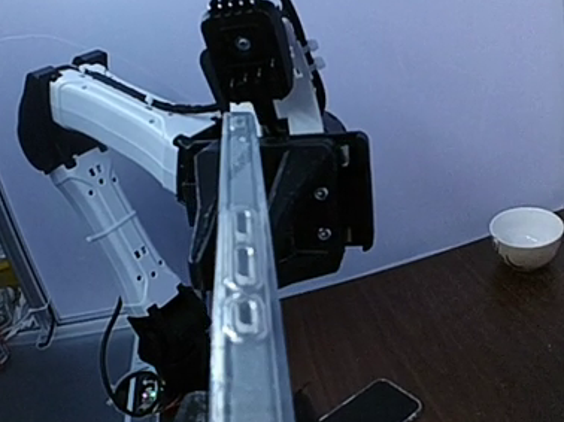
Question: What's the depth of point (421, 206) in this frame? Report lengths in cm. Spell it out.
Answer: Eighty-four centimetres

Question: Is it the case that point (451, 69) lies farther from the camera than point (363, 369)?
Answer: Yes

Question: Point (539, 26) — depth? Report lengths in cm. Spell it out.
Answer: Seventy-five centimetres

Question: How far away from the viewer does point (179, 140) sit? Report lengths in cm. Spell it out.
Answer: Thirty-nine centimetres

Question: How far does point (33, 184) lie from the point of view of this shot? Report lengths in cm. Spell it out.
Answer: Seventy-one centimetres

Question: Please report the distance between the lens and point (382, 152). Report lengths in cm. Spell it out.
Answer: Seventy-nine centimetres

